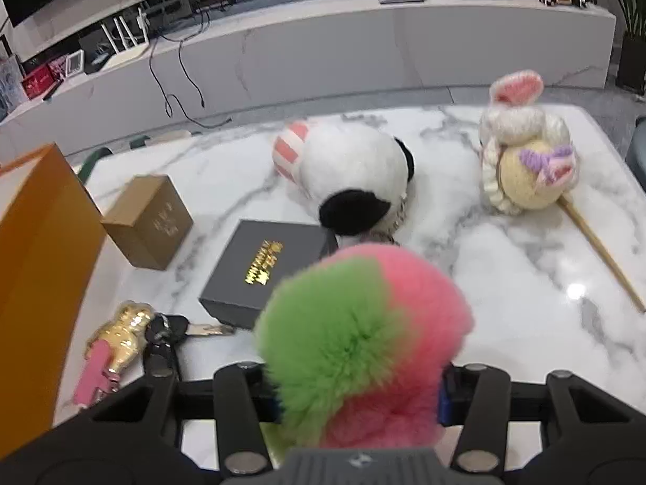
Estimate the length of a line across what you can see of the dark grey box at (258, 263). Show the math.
Actual size ≈ 8.8 cm
Edge pixels: (207, 310), (302, 223)
Apparent size = √((302 − 207)² + (310 − 223)²) = 129 px
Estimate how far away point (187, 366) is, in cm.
24.8
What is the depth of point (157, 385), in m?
0.08
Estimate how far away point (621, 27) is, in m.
1.11
